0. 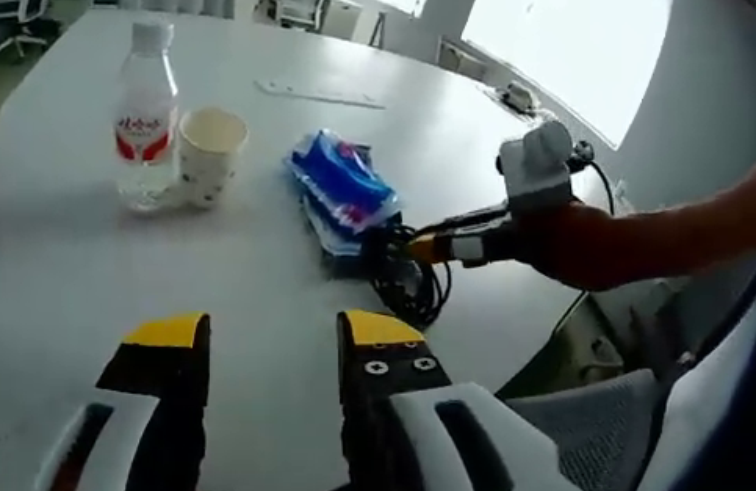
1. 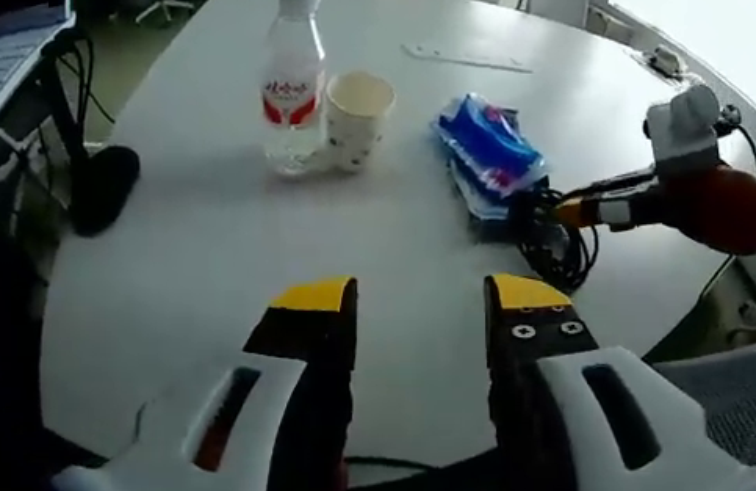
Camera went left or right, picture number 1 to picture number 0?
Right.
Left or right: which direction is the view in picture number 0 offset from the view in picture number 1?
Right.
